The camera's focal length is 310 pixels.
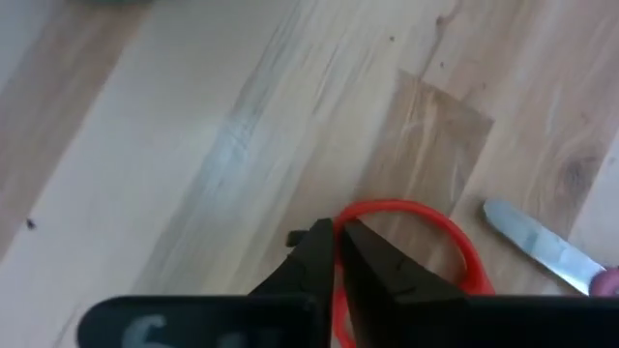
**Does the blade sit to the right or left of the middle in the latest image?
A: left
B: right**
B

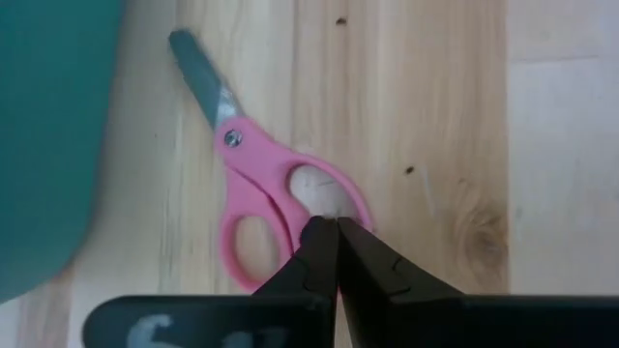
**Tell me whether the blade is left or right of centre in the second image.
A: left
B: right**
A

